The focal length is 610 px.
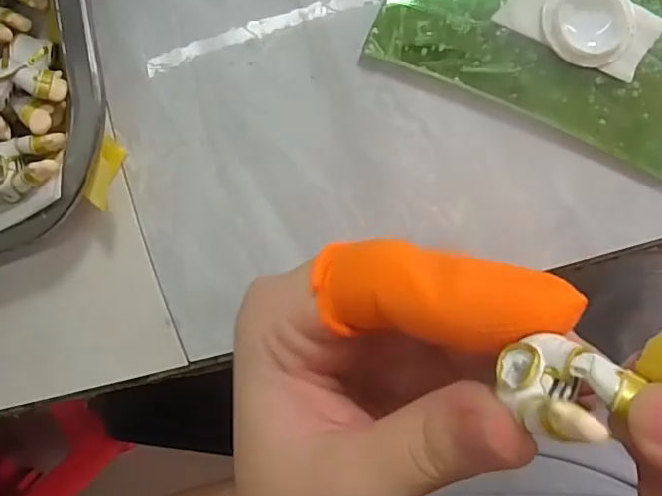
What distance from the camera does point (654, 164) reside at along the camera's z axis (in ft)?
0.56

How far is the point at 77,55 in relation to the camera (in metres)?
0.17

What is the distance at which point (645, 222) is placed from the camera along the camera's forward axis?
179 mm

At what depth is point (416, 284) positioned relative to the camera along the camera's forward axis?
0.378 feet

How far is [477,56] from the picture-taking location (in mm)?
170

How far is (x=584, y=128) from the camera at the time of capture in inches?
6.75

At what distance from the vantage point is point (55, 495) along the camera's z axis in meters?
0.85
